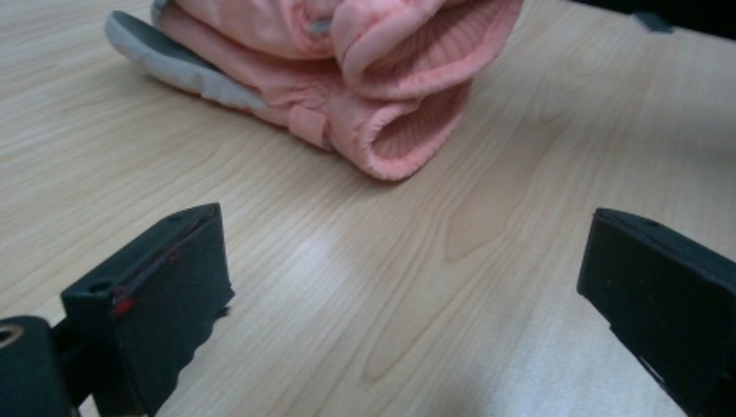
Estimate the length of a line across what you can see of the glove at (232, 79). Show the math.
True span ≈ 20.3 cm
Opposite edges: (114, 48), (448, 136)
Span in pixels = √((448 - 114)² + (136 - 48)²) = 345 px
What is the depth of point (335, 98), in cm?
17.3
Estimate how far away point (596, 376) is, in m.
0.13
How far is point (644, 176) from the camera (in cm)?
20.0
